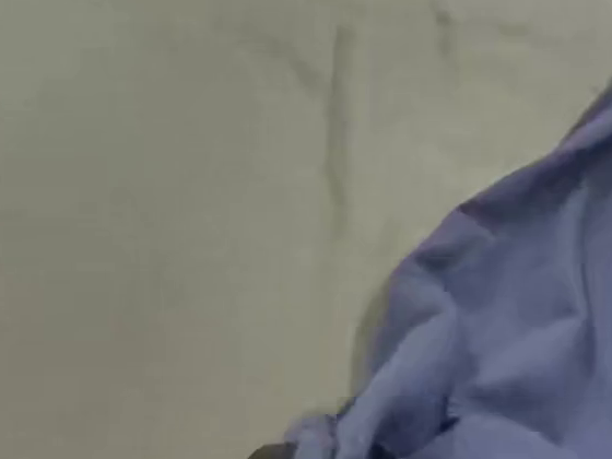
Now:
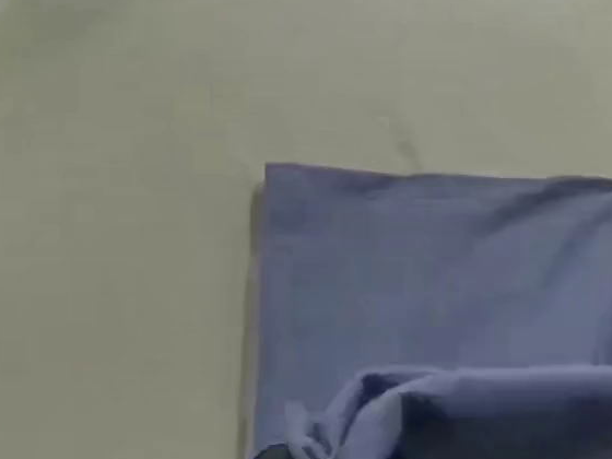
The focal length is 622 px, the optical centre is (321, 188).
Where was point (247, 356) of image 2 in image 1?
[319, 142]
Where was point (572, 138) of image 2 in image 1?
[584, 40]
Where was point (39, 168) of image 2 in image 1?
[121, 12]
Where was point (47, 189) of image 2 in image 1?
[130, 26]
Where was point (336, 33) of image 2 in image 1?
out of view
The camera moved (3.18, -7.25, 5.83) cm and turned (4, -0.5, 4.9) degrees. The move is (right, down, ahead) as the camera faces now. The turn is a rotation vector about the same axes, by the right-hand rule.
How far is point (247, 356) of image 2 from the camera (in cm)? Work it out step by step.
Same point in image 1: (319, 142)
Lens distortion: small
With the camera's turn undone = (319, 142) rotated by (-4, 0.5, -4.9) degrees = (322, 186)
Disparity in y = 186 - 356 = -170 px
Pixels from centre = 186 - 188 = -2 px
Depth = (focal length * move down - pixels from centre * move ahead) / disparity = (622 * (-7.25) - (-2) * 5.83) / (-170) = (-4509.5 - (-11.66)) / (-170) = -4497.84 / (-170) = 26.5 cm
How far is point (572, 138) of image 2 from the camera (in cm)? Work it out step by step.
Same point in image 1: (584, 40)
Lens distortion: too large to triangulate
Depth ~ 43.7 cm
